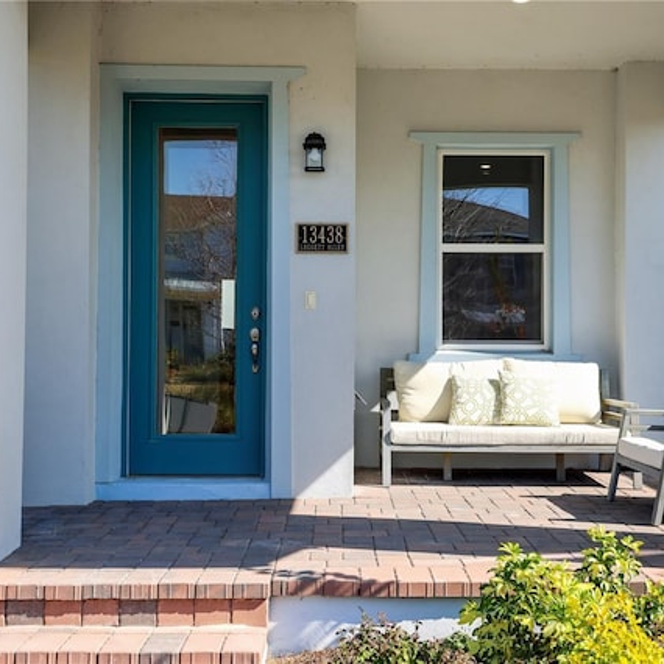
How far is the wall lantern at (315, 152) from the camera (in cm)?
495.3
